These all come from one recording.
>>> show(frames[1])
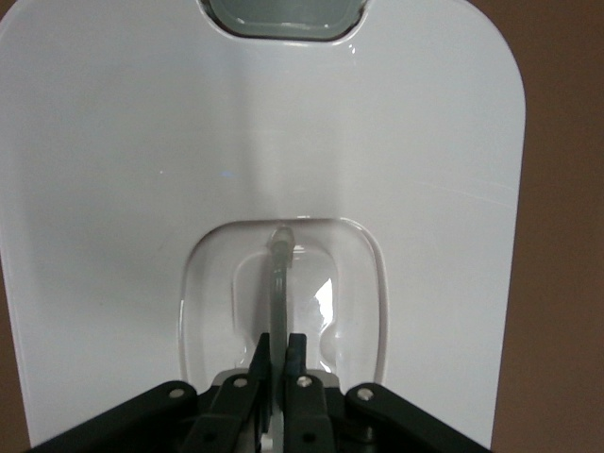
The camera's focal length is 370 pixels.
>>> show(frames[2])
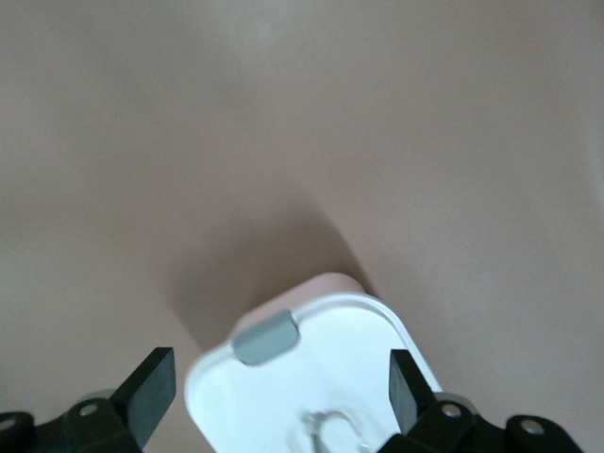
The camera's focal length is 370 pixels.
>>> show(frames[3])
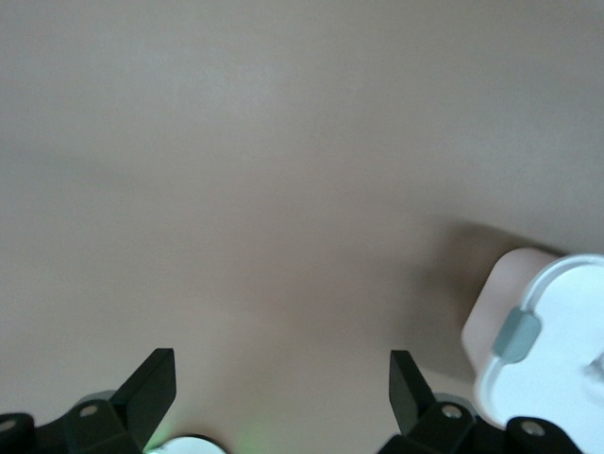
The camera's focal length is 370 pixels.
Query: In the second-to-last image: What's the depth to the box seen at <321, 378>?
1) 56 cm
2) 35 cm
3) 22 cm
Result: 2
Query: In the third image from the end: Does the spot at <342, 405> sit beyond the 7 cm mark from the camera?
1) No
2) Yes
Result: 2
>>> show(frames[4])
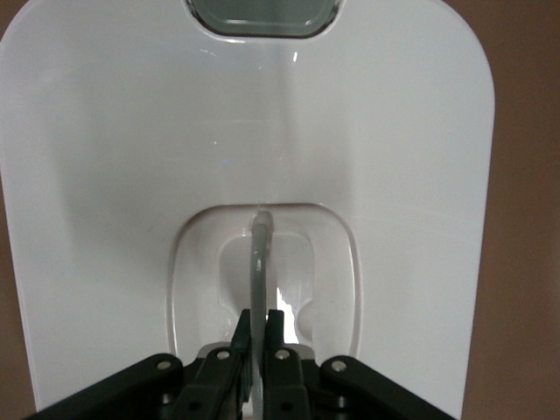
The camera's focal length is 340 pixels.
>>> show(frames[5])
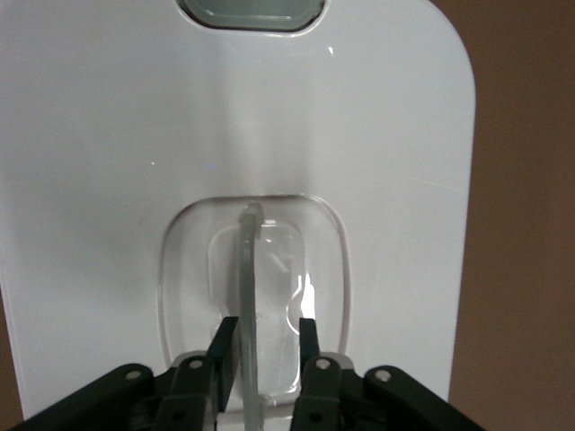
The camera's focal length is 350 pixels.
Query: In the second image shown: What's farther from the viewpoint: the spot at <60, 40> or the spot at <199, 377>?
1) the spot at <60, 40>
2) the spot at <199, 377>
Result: 1
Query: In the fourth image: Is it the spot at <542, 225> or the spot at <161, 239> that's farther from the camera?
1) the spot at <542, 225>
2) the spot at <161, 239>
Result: 1
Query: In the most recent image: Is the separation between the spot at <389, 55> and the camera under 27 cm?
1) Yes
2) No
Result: 1
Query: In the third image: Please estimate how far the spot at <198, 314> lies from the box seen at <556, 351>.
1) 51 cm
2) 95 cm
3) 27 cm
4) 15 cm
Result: 1
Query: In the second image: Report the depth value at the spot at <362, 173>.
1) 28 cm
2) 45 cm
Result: 2
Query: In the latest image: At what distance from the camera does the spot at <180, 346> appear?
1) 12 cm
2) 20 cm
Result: 2
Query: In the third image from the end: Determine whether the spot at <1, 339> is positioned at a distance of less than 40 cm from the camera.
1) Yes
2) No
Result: 2
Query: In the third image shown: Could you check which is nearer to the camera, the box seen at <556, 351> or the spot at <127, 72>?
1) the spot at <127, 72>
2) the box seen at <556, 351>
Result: 2
